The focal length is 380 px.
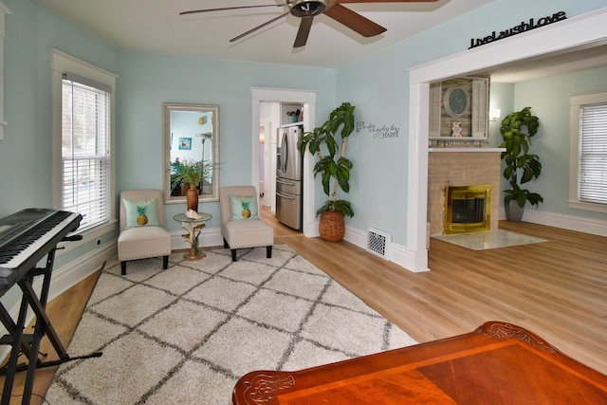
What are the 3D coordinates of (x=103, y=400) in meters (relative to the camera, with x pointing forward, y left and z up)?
(1.94, 1.03, -1.02)

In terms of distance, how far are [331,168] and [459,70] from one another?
2146mm

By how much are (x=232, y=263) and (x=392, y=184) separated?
6.95 ft

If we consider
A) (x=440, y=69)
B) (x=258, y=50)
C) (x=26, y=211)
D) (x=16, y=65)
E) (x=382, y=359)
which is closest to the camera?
(x=382, y=359)

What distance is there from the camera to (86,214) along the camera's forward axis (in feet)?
13.2

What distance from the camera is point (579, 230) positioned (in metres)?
6.38

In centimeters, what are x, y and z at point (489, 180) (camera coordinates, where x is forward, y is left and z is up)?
(657, -324, 38)

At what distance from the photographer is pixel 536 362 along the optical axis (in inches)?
48.3

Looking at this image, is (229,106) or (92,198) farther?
(229,106)

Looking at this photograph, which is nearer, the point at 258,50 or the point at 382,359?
the point at 382,359

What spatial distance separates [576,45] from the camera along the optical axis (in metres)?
2.57

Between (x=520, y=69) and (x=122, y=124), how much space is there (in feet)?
20.0

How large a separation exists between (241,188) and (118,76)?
202cm

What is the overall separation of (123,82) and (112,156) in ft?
3.31

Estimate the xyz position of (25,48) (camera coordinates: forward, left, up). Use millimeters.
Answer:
(2959, 2181, 1204)

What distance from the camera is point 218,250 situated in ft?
16.4

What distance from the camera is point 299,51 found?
15.7 feet

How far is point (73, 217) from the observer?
2.21 m

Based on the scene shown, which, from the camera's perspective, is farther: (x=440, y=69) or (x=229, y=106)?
(x=229, y=106)

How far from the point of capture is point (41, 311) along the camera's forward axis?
2076 millimetres

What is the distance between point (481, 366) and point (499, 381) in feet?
0.25

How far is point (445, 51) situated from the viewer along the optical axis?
366 cm

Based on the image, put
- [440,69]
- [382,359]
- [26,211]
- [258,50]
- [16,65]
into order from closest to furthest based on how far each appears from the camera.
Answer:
[382,359] < [26,211] < [16,65] < [440,69] < [258,50]
